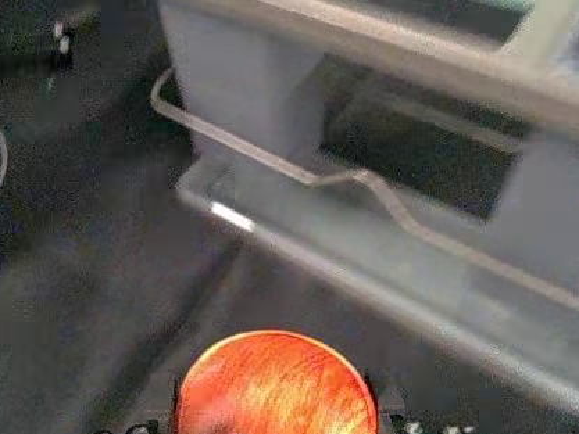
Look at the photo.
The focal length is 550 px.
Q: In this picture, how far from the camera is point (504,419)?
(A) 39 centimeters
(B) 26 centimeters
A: B
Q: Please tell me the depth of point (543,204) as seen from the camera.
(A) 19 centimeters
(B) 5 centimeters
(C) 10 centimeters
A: A
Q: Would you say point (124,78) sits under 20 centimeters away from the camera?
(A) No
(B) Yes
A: A
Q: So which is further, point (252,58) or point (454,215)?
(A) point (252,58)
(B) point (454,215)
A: B
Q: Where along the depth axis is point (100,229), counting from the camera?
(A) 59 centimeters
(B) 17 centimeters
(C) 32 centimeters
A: C
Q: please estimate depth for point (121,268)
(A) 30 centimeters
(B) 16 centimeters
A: A
